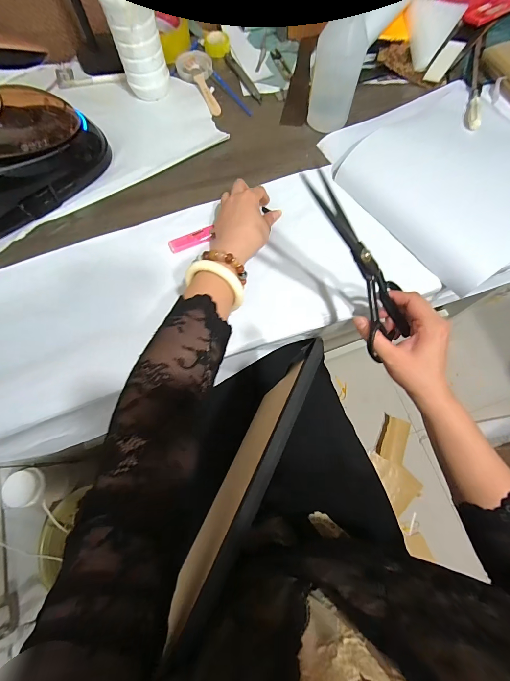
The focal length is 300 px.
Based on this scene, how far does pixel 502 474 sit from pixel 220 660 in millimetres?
327

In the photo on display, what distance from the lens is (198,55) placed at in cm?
59.8

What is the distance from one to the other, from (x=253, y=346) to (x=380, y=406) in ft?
2.720

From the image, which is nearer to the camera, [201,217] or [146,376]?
[146,376]

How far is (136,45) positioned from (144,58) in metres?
0.019

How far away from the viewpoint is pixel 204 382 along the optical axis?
0.307m

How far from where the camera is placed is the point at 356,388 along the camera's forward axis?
3.613 ft

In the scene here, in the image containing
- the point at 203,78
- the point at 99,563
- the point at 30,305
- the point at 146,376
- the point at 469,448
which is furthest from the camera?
the point at 203,78

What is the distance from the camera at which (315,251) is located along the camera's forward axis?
467mm

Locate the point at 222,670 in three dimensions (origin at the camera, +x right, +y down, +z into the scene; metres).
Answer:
(-0.019, 0.200, 0.183)

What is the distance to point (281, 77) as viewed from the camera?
0.605 metres

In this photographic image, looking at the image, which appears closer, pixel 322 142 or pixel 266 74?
pixel 322 142

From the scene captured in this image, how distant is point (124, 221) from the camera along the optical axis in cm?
50.4

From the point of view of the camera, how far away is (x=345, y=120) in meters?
0.544

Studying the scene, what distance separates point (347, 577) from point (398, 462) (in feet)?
2.901

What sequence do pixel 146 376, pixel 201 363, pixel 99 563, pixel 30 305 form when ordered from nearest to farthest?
pixel 99 563 → pixel 146 376 → pixel 201 363 → pixel 30 305

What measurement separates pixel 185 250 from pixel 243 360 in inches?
7.65

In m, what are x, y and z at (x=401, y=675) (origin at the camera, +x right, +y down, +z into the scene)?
(0.093, 0.213, 0.192)

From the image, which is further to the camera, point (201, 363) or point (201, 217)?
point (201, 217)

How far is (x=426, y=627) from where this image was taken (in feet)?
0.700

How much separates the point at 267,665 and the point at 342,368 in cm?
98.3

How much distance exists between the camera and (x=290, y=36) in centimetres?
62.9

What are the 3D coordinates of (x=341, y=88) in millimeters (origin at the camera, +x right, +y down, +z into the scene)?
(141, -411, 493)
